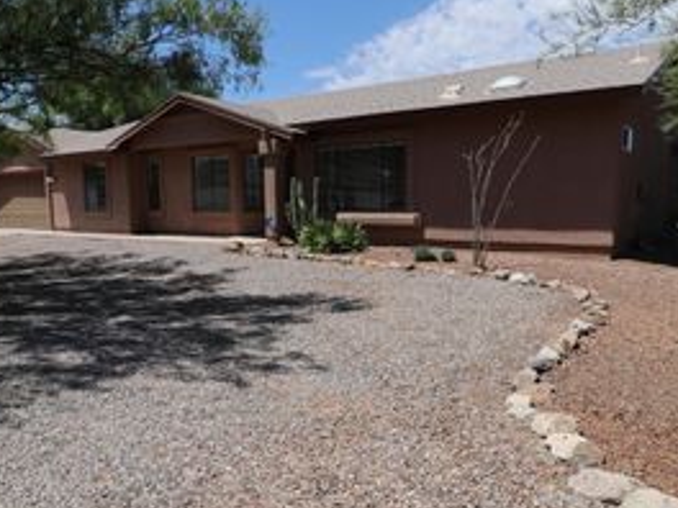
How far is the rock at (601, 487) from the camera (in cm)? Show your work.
Endpoints: (569, 475), (634, 489)
Real size ≈ 34.3 cm
Apparent size = √((634 − 569)² + (489 − 475)²) = 66 px
Focal length ≈ 670 px
Depth = focal length × real size / apparent size = 670 × 34.3 / 66 = 348.2 cm
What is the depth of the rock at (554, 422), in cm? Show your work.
Endpoints: (529, 425), (576, 419)
Real size ≈ 30.8 cm
Apparent size = √((576 − 529)² + (425 − 419)²) = 47 px
Depth = focal length × real size / apparent size = 670 × 30.8 / 47 = 439.1 cm
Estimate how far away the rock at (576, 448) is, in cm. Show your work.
Endpoints: (545, 446), (600, 451)
Real size ≈ 31.8 cm
Apparent size = √((600 − 545)² + (451 − 446)²) = 55 px
Depth = focal length × real size / apparent size = 670 × 31.8 / 55 = 387.4 cm
